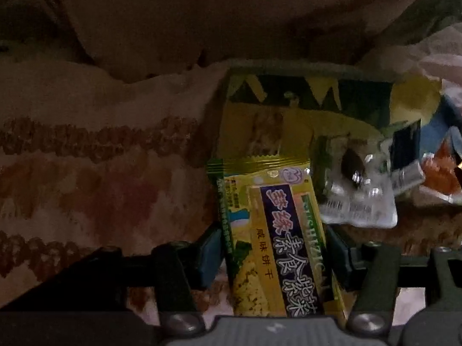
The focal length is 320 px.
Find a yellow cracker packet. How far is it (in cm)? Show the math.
Pixel: (273, 234)
Endpoints: (225, 249), (323, 231)
Size in pixels = √((323 − 225)² + (249 − 231)²) = 100 px
Real size ≈ 4.6 cm
Depth = focal length × real size / size in pixels = 320 × 4.6 / 100 = 14.7 cm
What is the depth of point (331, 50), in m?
0.679
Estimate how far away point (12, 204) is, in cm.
24.9
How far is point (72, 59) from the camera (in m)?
0.471
